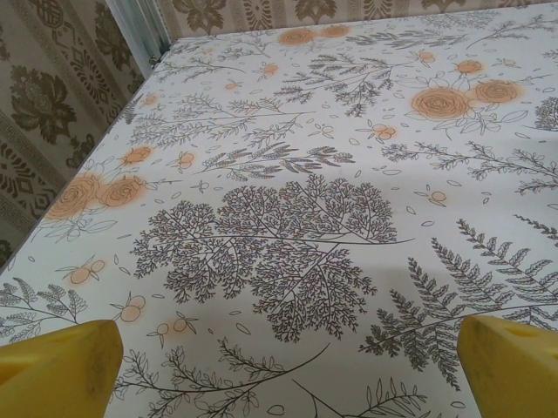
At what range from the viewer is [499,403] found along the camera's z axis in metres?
0.078

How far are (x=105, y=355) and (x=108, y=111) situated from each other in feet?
1.252

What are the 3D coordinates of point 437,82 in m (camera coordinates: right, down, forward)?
(0.123, -0.101, 0.268)

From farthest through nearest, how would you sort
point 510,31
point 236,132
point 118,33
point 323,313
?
point 118,33
point 510,31
point 236,132
point 323,313

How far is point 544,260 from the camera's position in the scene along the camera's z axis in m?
0.162

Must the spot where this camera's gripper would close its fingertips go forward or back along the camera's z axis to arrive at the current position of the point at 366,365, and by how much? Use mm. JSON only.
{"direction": "forward", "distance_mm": 52}

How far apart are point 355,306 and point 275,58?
10.43 inches

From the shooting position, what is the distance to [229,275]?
0.185 metres

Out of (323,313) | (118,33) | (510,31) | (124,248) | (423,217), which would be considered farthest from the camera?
(118,33)

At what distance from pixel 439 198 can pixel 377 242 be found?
48mm

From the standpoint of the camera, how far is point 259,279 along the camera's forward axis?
0.180 m

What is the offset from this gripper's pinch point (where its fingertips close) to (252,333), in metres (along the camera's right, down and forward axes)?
(-0.016, 0.025, 0.069)

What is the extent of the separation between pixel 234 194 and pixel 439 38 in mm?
245

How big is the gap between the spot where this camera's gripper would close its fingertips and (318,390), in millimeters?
66

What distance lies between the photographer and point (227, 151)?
254mm

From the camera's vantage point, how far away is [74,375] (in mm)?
75

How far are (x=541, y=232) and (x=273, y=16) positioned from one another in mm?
375

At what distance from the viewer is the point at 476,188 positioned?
0.641 ft

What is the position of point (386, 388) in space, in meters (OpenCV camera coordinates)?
(0.043, 0.074, 0.138)

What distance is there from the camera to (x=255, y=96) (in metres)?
0.296

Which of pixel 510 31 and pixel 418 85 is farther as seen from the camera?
pixel 510 31

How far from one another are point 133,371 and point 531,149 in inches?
10.09

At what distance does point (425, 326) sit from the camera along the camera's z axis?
15.1cm

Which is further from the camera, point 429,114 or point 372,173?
point 429,114

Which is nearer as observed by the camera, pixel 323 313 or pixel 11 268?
pixel 323 313

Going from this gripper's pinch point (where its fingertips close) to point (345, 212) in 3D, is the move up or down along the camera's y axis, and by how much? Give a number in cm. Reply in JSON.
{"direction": "up", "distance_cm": 3.3}

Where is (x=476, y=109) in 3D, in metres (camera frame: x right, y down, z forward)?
(0.138, -0.071, 0.239)
